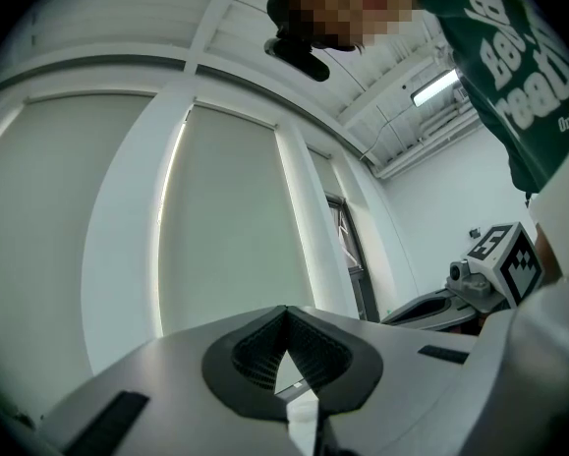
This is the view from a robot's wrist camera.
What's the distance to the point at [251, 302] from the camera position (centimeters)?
56.9 cm

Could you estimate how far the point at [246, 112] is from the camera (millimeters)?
1059 mm

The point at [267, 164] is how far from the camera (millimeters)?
965 mm

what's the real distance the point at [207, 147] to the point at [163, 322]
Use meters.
0.838 m

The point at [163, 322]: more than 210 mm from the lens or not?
yes

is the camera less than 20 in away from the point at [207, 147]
no

